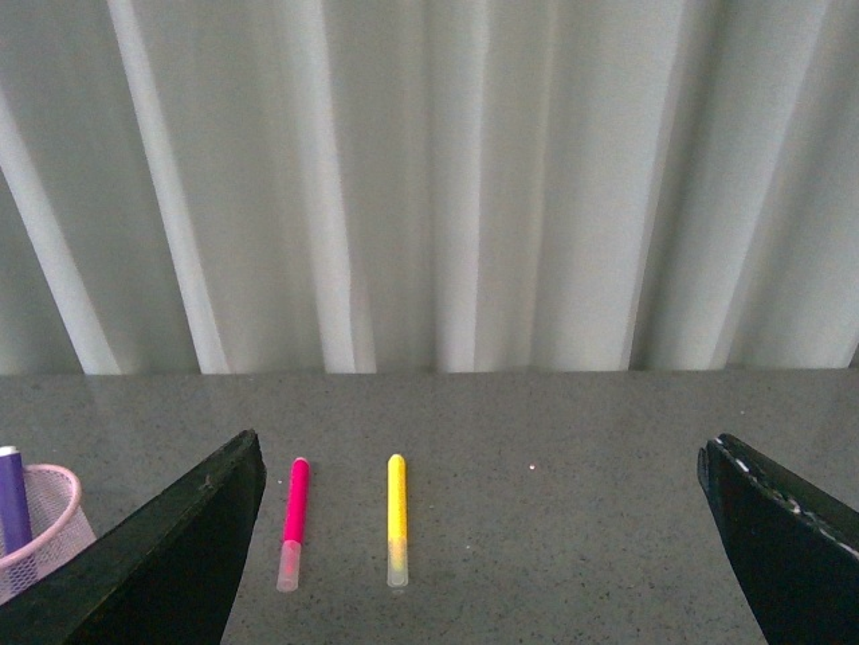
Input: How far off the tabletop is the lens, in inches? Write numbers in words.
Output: Fourteen inches
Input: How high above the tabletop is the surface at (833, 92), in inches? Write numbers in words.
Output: Twelve inches
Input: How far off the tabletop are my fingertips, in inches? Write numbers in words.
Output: Eleven inches
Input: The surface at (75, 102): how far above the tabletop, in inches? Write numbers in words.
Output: Twelve inches
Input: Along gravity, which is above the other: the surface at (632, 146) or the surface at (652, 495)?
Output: The surface at (632, 146)
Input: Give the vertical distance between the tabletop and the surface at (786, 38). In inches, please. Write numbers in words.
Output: Fourteen inches
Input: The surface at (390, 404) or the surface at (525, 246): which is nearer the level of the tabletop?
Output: The surface at (390, 404)
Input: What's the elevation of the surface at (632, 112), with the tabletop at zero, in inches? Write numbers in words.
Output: Twelve inches
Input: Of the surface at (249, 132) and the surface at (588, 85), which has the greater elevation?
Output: The surface at (588, 85)
